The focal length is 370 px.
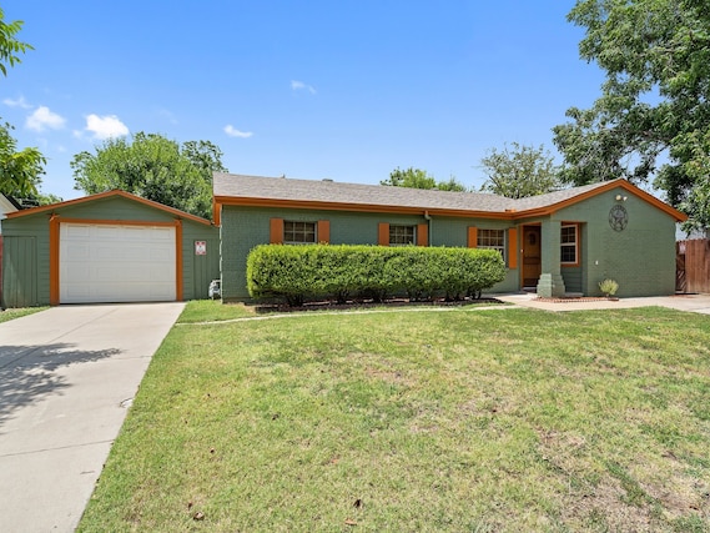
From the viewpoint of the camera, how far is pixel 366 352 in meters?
5.12

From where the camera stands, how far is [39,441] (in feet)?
9.54

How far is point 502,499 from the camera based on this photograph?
2.07 meters

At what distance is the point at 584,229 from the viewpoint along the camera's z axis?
11823mm

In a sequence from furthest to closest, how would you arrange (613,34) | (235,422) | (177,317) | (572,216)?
(613,34) → (572,216) → (177,317) → (235,422)

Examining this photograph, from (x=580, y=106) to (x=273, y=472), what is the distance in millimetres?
23558

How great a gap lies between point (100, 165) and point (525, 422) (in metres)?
29.4

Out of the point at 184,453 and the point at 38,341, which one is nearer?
the point at 184,453

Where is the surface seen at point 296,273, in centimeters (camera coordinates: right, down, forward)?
(-142, 18, 916)

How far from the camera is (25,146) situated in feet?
18.2

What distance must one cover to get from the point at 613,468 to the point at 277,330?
17.3 feet

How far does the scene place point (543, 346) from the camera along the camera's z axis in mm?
5329

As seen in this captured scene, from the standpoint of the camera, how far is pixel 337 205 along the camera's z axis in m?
10.9

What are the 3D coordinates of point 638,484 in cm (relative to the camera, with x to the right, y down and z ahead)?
(172, 133, 220)

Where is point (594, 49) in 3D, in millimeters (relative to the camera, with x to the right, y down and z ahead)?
(12042, -10908, 18255)

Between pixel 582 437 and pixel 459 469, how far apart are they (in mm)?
1106

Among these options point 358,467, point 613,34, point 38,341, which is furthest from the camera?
point 613,34

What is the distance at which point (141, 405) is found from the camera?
344 cm

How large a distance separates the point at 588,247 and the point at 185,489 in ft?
42.3

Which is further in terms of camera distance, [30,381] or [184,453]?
[30,381]

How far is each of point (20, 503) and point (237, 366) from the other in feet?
7.99

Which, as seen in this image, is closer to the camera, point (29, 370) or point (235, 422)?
point (235, 422)

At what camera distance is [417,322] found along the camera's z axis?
7204 mm
